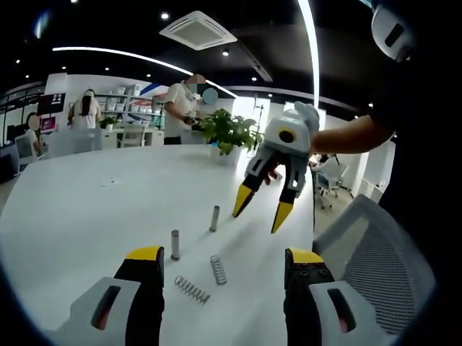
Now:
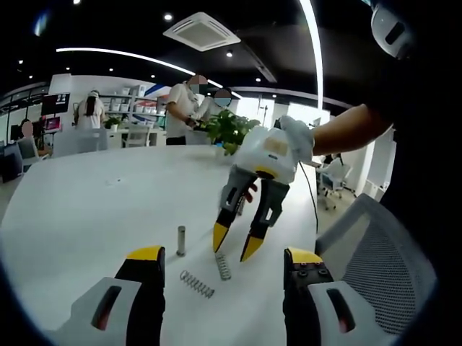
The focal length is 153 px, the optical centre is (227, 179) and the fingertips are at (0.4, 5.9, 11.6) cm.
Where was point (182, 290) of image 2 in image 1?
[177, 295]
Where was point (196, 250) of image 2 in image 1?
[191, 254]
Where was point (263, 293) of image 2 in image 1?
[261, 295]
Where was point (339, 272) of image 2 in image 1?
[338, 272]
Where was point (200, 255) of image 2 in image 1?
[195, 259]
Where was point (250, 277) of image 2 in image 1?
[248, 279]
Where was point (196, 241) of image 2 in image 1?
[191, 244]
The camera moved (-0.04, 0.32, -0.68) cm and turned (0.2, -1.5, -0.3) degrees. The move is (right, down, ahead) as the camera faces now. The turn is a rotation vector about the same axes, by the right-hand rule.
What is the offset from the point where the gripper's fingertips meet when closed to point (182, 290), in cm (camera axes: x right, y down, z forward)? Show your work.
Match in image 1: (177, 295)
Lens distortion: too large to triangulate
Depth ≈ 16.2 cm
Right of the camera ≈ -6.2 cm
Down from the camera ≈ 15.2 cm
Offset = (right, down, depth) − fingertips = (-6.2, 15.2, 16.2) − (0.4, 5.9, 11.6) = (-6.6, 9.3, 4.6) cm
If I closed now, would that point be between the fingertips? no
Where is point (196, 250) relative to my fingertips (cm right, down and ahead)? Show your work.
Match in image 1: (191, 254)
Lens distortion: too large to triangulate
Depth ≈ 24.5 cm
Right of the camera ≈ -5.4 cm
Down from the camera ≈ 12.6 cm
Offset = (right, down, depth) − fingertips = (-5.4, 12.6, 24.5) − (0.4, 5.9, 11.6) = (-5.8, 6.7, 12.9) cm
If I closed now, would that point be between the fingertips? no
